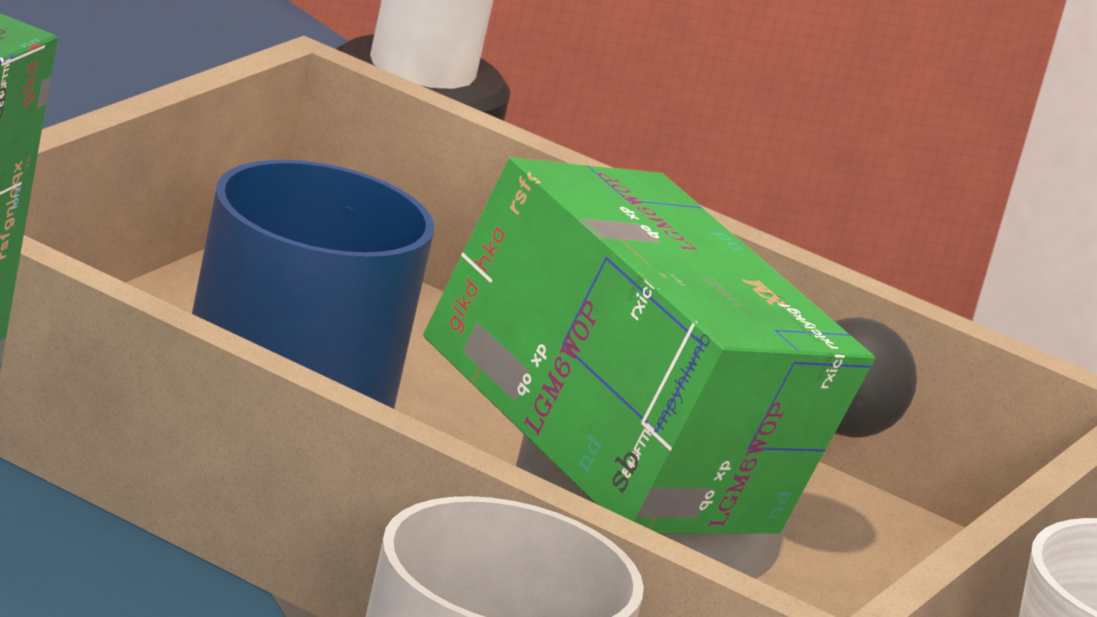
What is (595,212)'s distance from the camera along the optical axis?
46.63 inches

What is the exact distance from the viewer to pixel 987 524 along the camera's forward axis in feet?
3.869

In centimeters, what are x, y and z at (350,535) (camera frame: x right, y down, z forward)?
(-6.4, 7.3, 116.8)

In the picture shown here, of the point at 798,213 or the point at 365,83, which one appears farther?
the point at 798,213

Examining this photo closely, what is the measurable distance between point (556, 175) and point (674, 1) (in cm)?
238.9

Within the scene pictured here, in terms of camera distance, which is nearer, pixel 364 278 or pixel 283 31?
pixel 364 278

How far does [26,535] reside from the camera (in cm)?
119.1

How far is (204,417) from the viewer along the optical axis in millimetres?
1186

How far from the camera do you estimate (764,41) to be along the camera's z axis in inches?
141.93

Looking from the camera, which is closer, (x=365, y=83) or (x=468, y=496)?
(x=468, y=496)

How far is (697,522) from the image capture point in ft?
3.849

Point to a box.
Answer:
(646, 348)

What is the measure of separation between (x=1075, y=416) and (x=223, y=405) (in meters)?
0.320

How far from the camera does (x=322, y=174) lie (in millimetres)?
1287

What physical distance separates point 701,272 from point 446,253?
0.261 metres

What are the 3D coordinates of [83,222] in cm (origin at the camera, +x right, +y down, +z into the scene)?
(-17.0, -3.1, 132.9)

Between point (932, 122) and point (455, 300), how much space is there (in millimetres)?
2504

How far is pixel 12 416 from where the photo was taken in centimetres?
122.7
